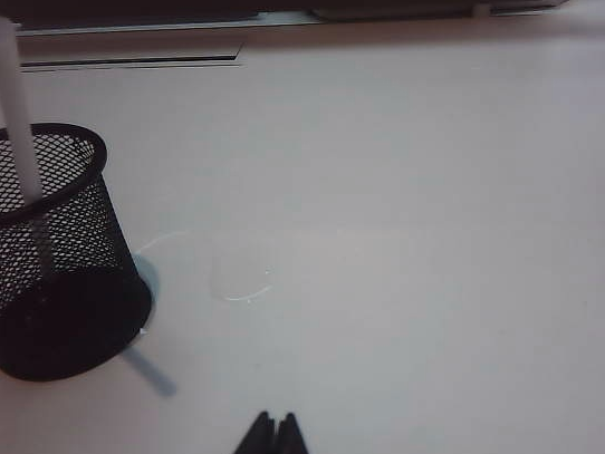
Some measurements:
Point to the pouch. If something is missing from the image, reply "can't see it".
can't see it
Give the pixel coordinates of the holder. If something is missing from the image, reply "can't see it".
46,261
